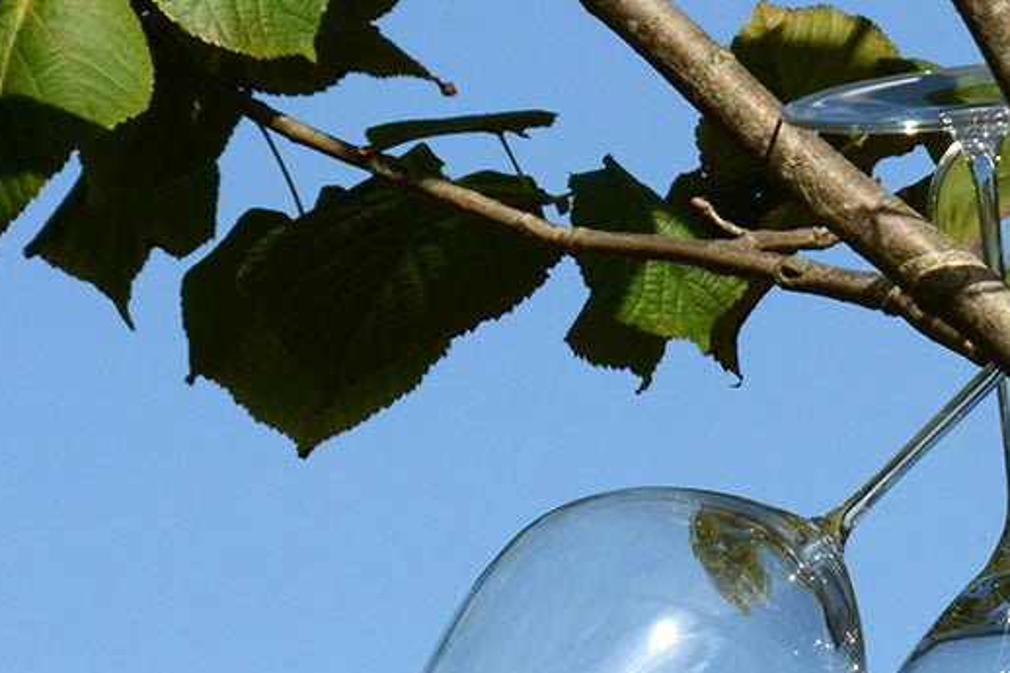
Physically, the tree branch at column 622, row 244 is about 17 cm in length.
